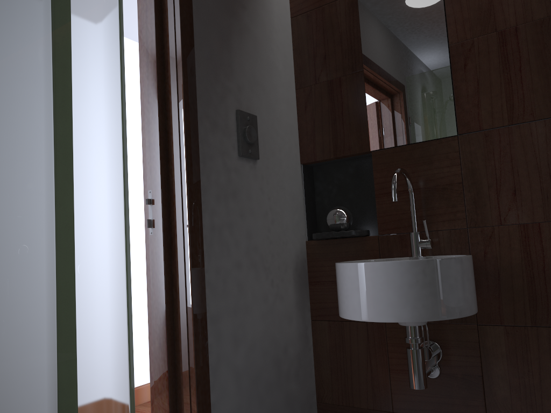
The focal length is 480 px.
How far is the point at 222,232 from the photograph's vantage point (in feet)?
4.99

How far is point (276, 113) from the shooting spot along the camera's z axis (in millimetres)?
1868

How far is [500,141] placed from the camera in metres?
1.55

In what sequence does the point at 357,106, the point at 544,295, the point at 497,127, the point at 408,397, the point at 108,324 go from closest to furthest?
the point at 108,324, the point at 544,295, the point at 497,127, the point at 408,397, the point at 357,106

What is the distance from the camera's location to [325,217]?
203 centimetres

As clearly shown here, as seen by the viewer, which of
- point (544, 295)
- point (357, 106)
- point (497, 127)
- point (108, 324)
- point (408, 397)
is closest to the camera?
point (108, 324)

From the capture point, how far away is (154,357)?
4.62ft

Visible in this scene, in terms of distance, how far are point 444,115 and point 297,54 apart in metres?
0.69

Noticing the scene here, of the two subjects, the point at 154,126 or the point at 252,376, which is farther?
the point at 252,376

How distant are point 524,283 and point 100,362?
1.50 meters

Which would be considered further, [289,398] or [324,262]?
[324,262]

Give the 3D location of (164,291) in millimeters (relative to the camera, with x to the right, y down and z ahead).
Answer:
(-326, 249, 1400)

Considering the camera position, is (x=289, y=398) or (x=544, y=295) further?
(x=289, y=398)

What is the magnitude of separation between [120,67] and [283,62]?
1722 millimetres

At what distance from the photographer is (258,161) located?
1730 mm

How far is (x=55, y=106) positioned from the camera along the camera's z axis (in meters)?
0.27

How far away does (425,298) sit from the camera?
1.29 m

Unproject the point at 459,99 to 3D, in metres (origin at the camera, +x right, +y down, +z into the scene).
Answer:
(0.63, -0.36, 1.63)

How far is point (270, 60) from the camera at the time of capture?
187 centimetres

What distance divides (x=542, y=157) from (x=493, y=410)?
81 cm

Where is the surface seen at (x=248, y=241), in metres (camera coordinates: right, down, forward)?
(-0.09, 0.12, 1.63)

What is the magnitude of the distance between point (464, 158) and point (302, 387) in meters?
1.02

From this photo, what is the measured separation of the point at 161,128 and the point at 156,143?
5 cm
